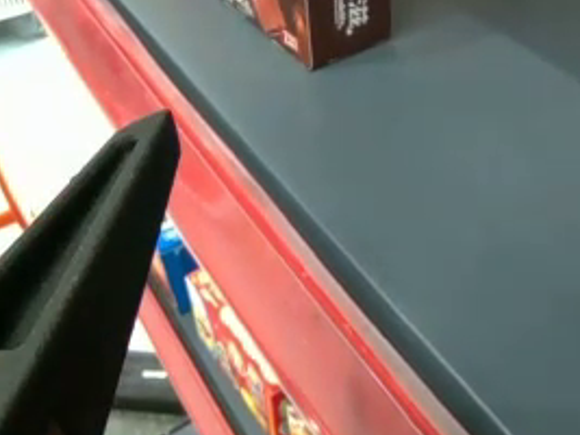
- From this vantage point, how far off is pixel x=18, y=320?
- about 3.6 inches
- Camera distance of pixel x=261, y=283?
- about 10.7 inches
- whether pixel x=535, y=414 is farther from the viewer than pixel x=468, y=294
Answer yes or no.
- no
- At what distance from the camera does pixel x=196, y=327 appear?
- about 26.7 inches
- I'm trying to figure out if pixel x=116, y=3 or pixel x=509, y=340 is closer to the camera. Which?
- pixel x=509, y=340
